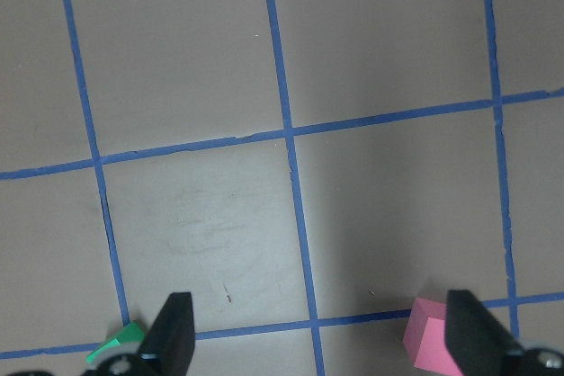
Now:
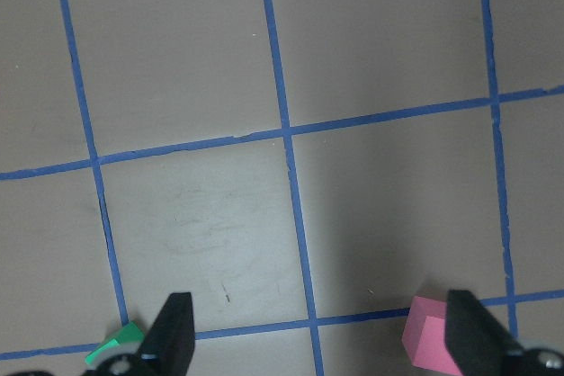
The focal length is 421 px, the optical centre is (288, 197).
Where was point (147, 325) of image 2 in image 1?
[148, 324]
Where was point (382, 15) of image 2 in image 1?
[385, 16]
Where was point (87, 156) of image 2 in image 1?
[89, 156]
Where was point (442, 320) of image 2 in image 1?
[442, 321]
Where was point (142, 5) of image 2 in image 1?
[145, 5]
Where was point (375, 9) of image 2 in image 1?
[378, 10]
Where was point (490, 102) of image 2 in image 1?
[493, 104]
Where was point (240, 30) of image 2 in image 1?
[243, 30]
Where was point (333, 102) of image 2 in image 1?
[335, 103]
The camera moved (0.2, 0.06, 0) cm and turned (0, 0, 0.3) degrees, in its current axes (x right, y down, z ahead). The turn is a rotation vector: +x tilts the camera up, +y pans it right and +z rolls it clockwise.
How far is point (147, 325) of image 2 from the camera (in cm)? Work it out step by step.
In image 1: (148, 324)
Lens distortion: small
Corrected for the turn = (148, 324) rotated by (0, 0, -0.3) degrees = (149, 325)
Disparity in x = 149 - 147 = 2 px, too small to triangulate
Depth by eye ≈ 53.6 cm
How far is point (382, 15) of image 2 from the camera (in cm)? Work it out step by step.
In image 1: (385, 16)
Lens distortion: small
Corrected for the turn = (385, 16) rotated by (0, 0, -0.3) degrees = (384, 15)
Disparity in x = 384 - 382 = 2 px, too small to triangulate
Depth by eye ≈ 47.4 cm
